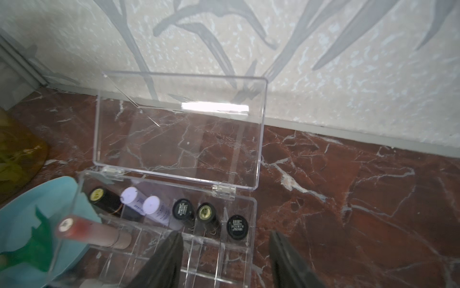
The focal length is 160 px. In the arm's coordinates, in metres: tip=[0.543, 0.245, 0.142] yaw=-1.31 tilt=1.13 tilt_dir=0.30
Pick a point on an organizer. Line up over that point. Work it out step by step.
Organizer: at (179, 152)
Spot straight below the gripper: (234, 261)
Gap right in the picture ≈ -0.094 m
Gap up in the picture ≈ 0.152 m
Picture right, in the arm's axes = (cos(yaw), sin(yaw)) = (cos(-1.31), sin(-1.31)) = (0.258, -0.966)
Picture up, in the arm's axes = (-sin(yaw), cos(yaw)) = (0.966, 0.258)
Move = gap right * picture right + gap up * picture up = -0.094 * (0.258, -0.966) + 0.152 * (0.966, 0.258) = (0.123, 0.130) m
Goal = tip + move = (0.543, 0.245) + (0.123, 0.130) = (0.666, 0.375) m
Distance to move = sqrt(0.123^2 + 0.130^2) = 0.179 m
Lined up to begin with (within 0.02 m)? 0.179 >= 0.02, so no
